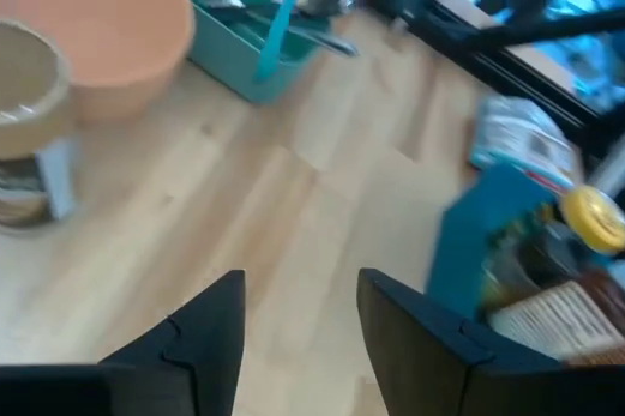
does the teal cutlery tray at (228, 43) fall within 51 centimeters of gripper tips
yes
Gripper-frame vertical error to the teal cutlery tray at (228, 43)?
8.2 centimeters up
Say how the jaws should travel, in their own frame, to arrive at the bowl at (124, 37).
12.6 centimeters left; 8.6 centimeters up; 23.2 centimeters forward
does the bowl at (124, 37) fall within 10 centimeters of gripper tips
no
